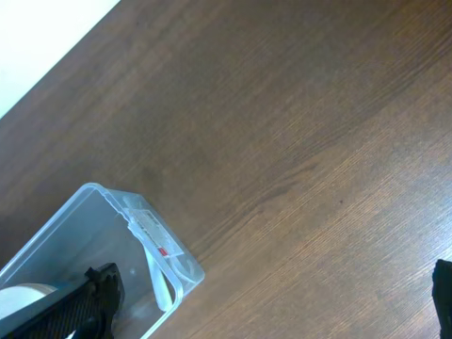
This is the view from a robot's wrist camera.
Query: How much distance separates the camera from the container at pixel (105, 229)? Reply in plain English.
Result: In this image, the depth of the container is roughly 462 millimeters.
Query: How far to the side of the end effector does the container lie? Reply in plain English.
Result: For the fingers to line up with the container, the hand should shift 251 millimeters to the left.
